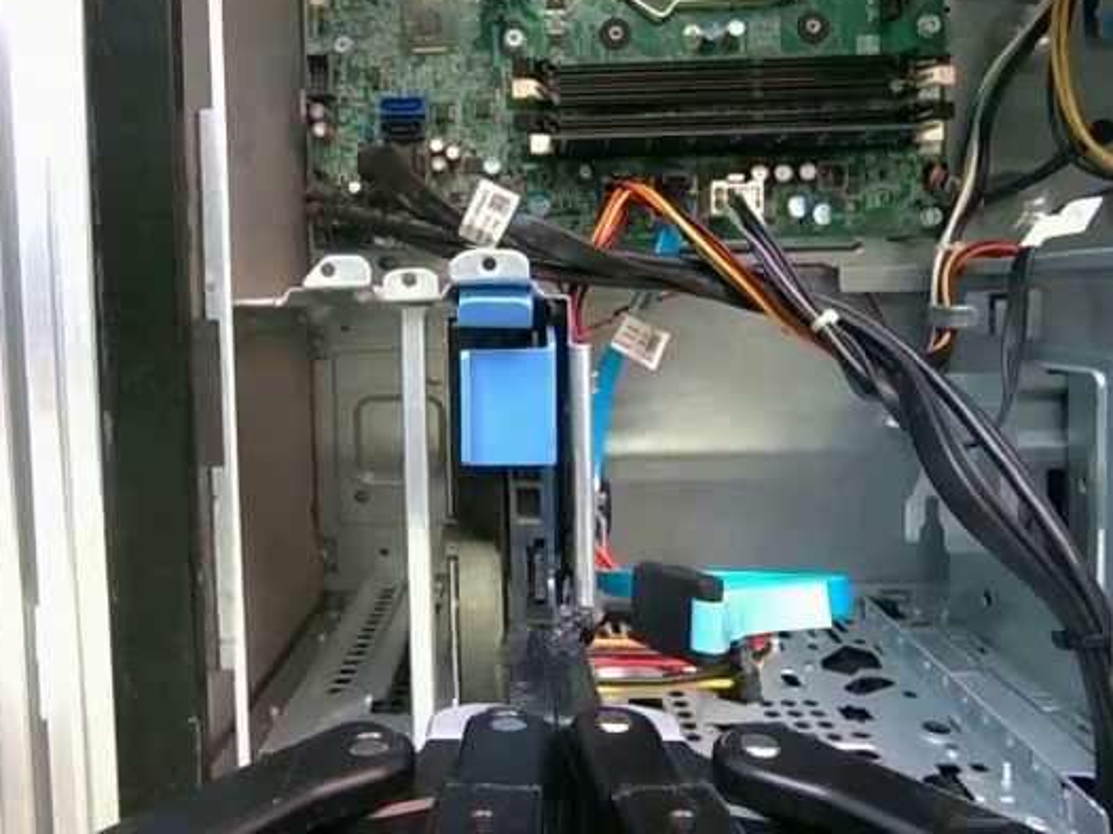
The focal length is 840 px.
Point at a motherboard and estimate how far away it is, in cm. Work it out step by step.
Pixel: (561, 7)
Edges: (305, 31), (944, 31)
Size in pixels = 944 - 305 = 639 px
Actual size ≈ 24.4 cm
Distance from the camera = focal length · actual size / size in pixels = 840 · 24.4 / 639 = 32.1 cm
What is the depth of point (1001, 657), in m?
0.29
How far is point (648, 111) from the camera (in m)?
0.32
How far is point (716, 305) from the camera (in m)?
0.34
